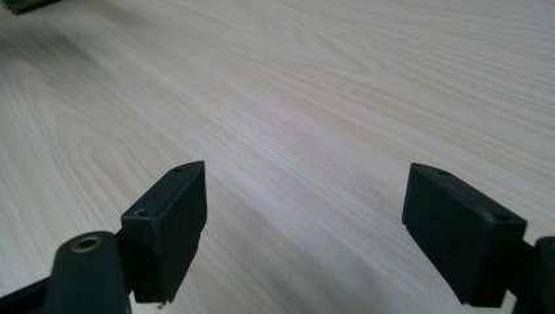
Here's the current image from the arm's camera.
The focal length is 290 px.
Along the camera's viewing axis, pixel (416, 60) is 21.1 cm out.
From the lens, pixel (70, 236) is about 14.2 cm away.
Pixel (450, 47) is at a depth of 21.8 cm.
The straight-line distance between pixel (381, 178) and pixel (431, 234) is 7.2 cm.
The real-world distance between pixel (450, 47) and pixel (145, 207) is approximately 24.3 cm.
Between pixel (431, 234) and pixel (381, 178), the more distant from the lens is pixel (381, 178).
